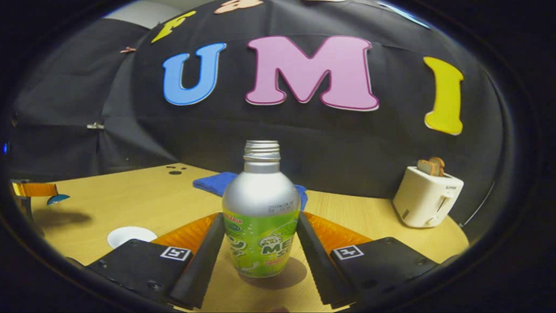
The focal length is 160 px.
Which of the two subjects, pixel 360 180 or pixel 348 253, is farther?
pixel 360 180

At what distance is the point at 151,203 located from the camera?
0.902 feet

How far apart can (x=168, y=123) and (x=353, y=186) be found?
0.73 metres

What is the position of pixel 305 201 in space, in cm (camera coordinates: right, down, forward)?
(7.8, 13.8, 42.2)

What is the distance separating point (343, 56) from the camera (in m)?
0.33

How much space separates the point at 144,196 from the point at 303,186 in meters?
0.47

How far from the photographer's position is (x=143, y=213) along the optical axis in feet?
0.76

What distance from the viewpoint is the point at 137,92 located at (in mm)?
441

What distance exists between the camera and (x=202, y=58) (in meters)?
0.40

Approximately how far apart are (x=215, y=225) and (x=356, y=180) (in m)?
0.45

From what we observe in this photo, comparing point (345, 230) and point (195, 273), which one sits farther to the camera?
point (345, 230)

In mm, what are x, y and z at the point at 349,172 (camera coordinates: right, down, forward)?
(215, 51, 447)

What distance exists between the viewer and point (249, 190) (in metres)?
0.11

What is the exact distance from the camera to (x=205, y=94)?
45.3 cm

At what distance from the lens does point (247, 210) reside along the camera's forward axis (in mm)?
104

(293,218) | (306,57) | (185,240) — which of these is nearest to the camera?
(185,240)

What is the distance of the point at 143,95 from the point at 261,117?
0.57 m

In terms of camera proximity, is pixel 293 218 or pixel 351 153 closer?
pixel 293 218

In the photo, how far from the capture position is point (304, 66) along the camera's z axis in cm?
37.5

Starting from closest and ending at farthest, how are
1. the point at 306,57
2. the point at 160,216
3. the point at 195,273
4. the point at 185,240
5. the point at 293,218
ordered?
the point at 195,273
the point at 185,240
the point at 293,218
the point at 160,216
the point at 306,57

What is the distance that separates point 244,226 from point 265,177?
0.04 meters

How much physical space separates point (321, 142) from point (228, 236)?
0.38 meters

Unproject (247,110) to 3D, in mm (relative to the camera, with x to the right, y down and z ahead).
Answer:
(-87, -157, 458)
